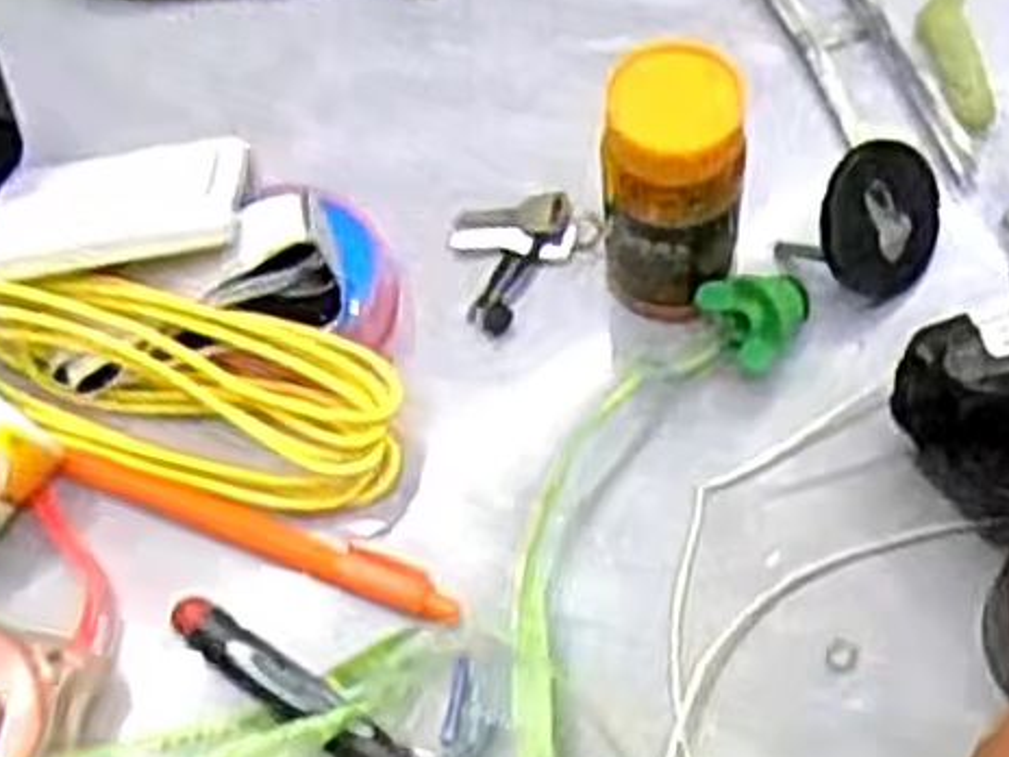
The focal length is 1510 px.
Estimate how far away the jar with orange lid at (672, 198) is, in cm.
46.8
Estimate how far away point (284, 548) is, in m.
0.463
